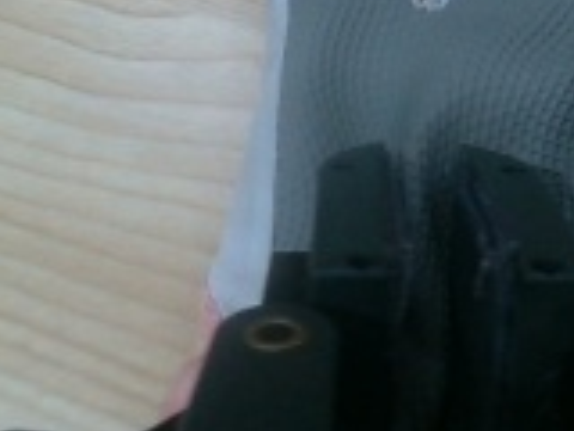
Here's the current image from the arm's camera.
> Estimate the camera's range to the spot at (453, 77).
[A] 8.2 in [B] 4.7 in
[B] 4.7 in
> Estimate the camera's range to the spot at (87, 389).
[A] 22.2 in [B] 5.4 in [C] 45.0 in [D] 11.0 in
[B] 5.4 in
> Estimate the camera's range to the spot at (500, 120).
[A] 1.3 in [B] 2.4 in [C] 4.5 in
[C] 4.5 in
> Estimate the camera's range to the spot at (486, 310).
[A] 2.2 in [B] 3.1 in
[B] 3.1 in
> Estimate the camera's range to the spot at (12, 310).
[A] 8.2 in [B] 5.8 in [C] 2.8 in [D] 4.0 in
[B] 5.8 in
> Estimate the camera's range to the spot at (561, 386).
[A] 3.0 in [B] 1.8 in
[A] 3.0 in
